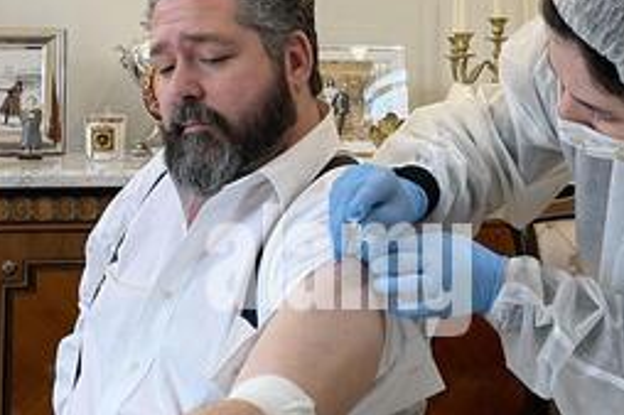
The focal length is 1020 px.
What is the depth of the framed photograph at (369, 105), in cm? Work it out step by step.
Endpoints: (365, 44), (366, 152)
Real span: about 26.6 cm
Apparent span = sqrt((366 - 365)^2 + (152 - 44)^2) = 108 px
Depth = focal length * real span / apparent span = 1020 * 26.6 / 108 = 251.2 cm
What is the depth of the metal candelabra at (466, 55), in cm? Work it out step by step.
Endpoints: (492, 15), (492, 81)
Real span: about 15.9 cm
Apparent span = 81 - 15 = 66 px
Depth = focal length * real span / apparent span = 1020 * 15.9 / 66 = 245.7 cm
